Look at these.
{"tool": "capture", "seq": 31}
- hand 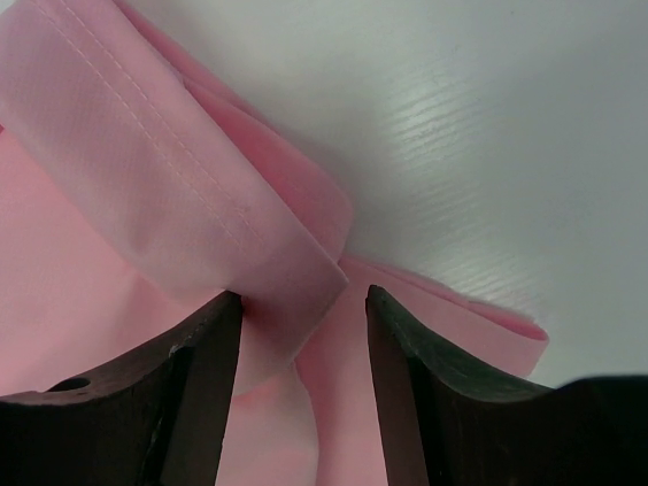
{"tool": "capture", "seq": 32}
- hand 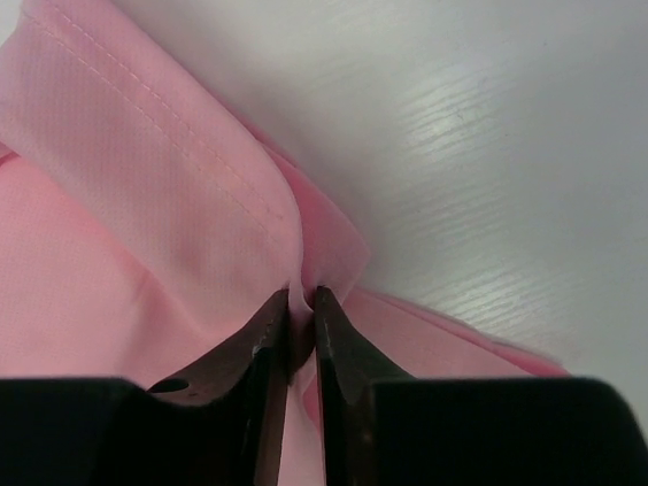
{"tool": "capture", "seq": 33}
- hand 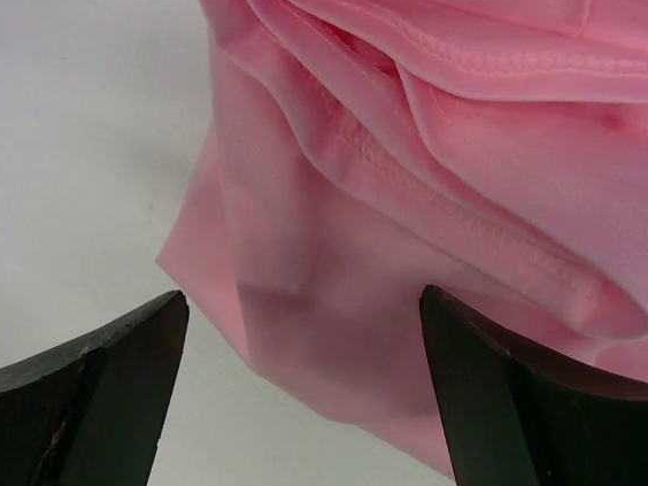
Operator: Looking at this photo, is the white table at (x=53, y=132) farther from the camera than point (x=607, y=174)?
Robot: yes
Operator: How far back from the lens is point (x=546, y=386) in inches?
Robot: 3
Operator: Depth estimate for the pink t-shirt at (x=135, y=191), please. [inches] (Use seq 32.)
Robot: 6
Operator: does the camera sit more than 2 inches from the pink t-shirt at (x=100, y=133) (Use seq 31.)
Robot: yes
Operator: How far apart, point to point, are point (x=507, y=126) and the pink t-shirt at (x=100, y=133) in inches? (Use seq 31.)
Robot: 5
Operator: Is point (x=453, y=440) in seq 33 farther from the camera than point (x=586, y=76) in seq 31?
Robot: no
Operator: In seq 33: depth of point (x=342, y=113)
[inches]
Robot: 6
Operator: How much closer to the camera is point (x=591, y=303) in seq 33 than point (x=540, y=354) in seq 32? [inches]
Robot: 1
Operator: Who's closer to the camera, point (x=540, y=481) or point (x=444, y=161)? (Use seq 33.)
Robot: point (x=540, y=481)
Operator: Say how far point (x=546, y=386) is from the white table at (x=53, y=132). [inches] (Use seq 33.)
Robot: 9
